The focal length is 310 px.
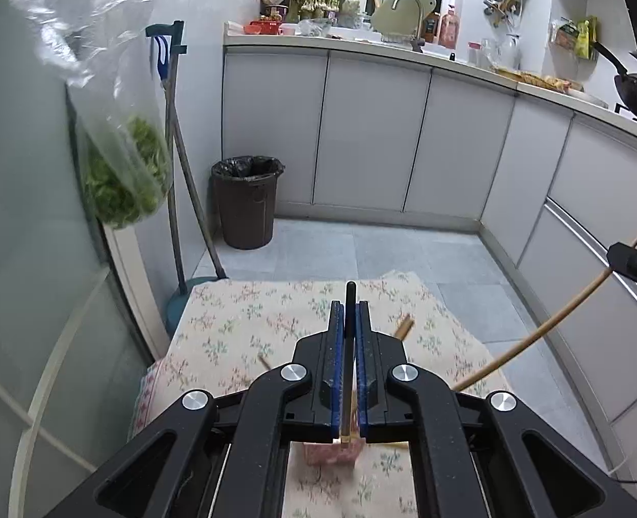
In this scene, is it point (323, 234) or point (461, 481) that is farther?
point (323, 234)

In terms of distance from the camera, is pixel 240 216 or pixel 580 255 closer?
pixel 580 255

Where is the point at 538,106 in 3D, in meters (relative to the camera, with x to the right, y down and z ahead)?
(0.838, -0.580, 0.884)

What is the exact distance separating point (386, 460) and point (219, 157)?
119.6 centimetres

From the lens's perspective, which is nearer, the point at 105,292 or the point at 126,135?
the point at 126,135

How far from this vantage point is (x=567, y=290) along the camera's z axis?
77.9cm

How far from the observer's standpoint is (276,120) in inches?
45.43

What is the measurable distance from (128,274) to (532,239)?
123.9cm

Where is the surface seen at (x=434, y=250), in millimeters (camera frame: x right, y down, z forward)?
(510, -33, 1317)

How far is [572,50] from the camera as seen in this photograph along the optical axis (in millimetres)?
948

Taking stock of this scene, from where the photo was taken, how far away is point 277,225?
1384 millimetres

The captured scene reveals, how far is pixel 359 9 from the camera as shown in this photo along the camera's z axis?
131.6 centimetres

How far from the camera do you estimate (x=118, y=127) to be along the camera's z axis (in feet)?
0.687

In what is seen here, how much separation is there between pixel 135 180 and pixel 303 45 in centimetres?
101.4

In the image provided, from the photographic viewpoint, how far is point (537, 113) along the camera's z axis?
89.9cm

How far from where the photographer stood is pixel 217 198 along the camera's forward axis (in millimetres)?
1133

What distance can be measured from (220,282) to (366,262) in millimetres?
680
